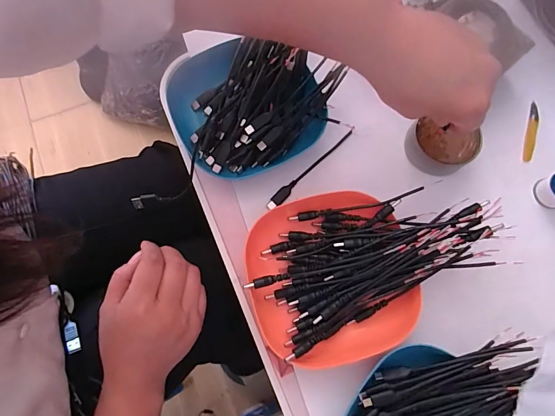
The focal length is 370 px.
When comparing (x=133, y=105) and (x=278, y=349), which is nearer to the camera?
(x=278, y=349)

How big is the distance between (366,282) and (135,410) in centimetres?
22.8

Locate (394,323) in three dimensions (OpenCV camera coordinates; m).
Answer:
(0.097, 0.096, 0.314)

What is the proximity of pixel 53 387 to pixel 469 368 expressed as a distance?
0.321 meters

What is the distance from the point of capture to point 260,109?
36.3cm

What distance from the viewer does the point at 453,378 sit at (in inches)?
11.74

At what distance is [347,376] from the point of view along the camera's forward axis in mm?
311

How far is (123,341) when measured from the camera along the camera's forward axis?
0.312 metres

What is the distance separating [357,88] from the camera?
0.366 m

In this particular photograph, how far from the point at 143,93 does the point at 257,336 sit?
2.241ft

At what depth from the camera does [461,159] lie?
1.156 ft

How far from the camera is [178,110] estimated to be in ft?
1.240

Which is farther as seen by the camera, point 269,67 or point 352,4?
point 269,67

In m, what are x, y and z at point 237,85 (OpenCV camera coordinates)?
(-0.040, -0.120, 0.367)

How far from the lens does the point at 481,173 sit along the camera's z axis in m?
0.376

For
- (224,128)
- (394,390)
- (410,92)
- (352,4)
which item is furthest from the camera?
(224,128)

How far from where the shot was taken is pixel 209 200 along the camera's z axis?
1.152 ft

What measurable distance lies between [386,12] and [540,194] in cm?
25.5

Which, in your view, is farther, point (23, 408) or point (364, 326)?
point (364, 326)

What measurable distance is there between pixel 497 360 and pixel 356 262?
128mm

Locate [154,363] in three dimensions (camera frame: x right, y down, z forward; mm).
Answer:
(-105, 133, 316)

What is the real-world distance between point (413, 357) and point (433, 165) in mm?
182

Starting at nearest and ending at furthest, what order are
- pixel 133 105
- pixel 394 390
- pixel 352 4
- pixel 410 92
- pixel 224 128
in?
pixel 352 4
pixel 410 92
pixel 394 390
pixel 224 128
pixel 133 105
